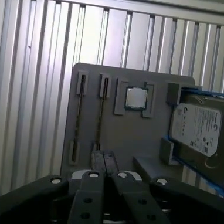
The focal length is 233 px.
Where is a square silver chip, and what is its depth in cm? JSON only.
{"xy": [135, 97], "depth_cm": 36.8}
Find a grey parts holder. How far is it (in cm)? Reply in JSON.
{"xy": [123, 130], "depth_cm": 38.0}
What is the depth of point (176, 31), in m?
0.39
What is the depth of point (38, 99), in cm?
37.5
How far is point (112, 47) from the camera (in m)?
0.38
